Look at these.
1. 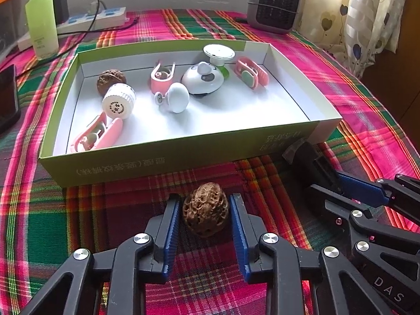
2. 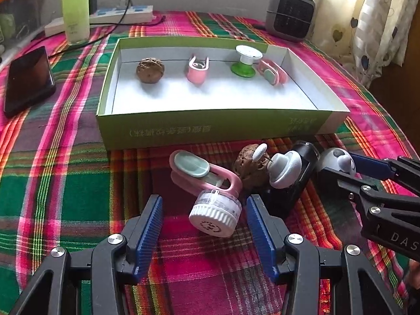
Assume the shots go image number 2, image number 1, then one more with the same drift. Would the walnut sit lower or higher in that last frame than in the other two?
Lower.

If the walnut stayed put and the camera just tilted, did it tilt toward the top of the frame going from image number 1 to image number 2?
No.

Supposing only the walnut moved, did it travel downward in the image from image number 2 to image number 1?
Yes.

